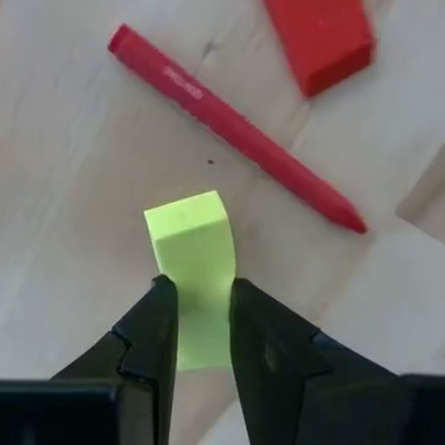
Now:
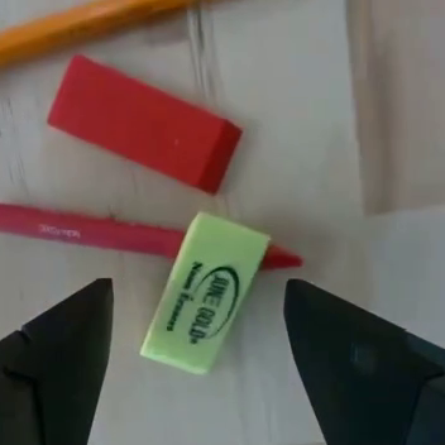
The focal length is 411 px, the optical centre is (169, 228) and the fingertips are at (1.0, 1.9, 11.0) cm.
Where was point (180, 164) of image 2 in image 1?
[304, 48]
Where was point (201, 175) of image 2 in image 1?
[313, 73]
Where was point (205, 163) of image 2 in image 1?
[324, 65]
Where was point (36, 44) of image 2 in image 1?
out of view
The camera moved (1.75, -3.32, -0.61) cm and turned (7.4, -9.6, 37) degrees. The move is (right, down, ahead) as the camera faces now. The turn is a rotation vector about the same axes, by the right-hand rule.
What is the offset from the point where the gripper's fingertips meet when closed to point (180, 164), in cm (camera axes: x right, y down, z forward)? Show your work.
In image 1: (304, 48)
Lens distortion: small
Without the rotation = (304, 48) rotated by (-7.4, 9.6, -37) degrees = (248, 34)
Shift in y = 34 - 164 = -130 px
Pixels from centre = 34 - 228 = -194 px
Depth = (focal length * move down - pixels from centre * move ahead) / shift = (411 * (-3.32) - (-194) * (-0.61)) / (-130) = (-1364.52 - 118.34) / (-130) = -1482.86 / (-130) = 11.4 cm
Right of the camera = (x - centre x) * depth / focal length = (180 - 169) * 11.4 / 411 = 0.3 cm
Down from the camera = (y - centre y) * depth / focal length = (164 - 228) * 11.4 / 411 = -1.8 cm
From the fingertips = (right, down, depth) - fingertips = (0.3, -1.8, 11.4) - (1.0, 1.9, 11.0) = (-0.7, -3.7, 0.4) cm
Would closing now pinch that exact spot? no
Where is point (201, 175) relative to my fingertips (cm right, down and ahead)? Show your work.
In image 1: (313, 73)
Lens distortion: small
Without the rotation = (313, 73) rotated by (-7.4, 9.6, -37) degrees = (271, 46)
Shift in y = 46 - 175 = -129 px
Pixels from centre = 46 - 228 = -182 px
Depth = (focal length * move down - pixels from centre * move ahead) / shift = (411 * (-3.32) - (-182) * (-0.61)) / (-129) = (-1364.52 - 111.02) / (-129) = -1475.54 / (-129) = 11.4 cm
Right of the camera = (x - centre x) * depth / focal length = (201 - 169) * 11.4 / 411 = 0.9 cm
Down from the camera = (y - centre y) * depth / focal length = (175 - 228) * 11.4 / 411 = -1.5 cm
From the fingertips = (right, down, depth) - fingertips = (0.9, -1.5, 11.4) - (1.0, 1.9, 11.0) = (-0.1, -3.4, 0.4) cm
Would closing now pinch that exact spot? no
